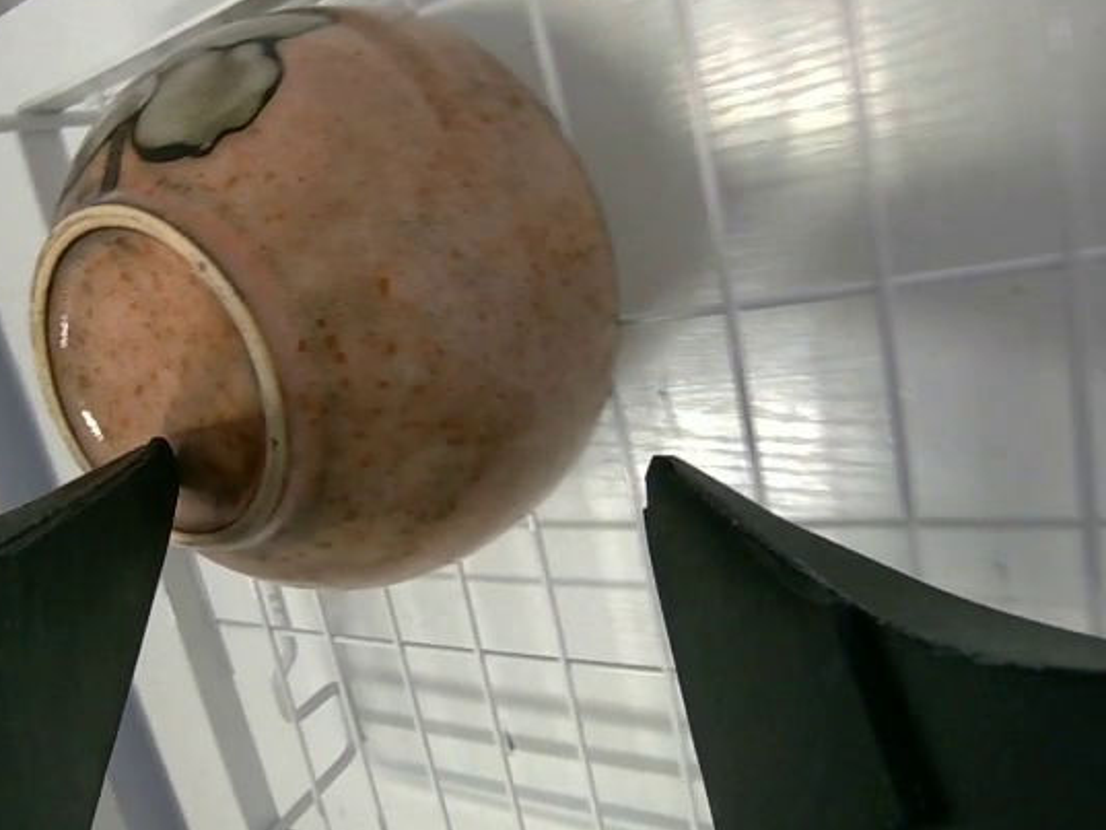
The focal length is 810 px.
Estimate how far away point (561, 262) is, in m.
0.148
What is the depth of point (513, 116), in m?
0.150
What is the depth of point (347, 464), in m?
0.133
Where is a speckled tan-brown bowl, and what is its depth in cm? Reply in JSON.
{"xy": [326, 270], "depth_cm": 12.7}
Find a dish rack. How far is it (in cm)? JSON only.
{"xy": [820, 81], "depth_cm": 17.2}
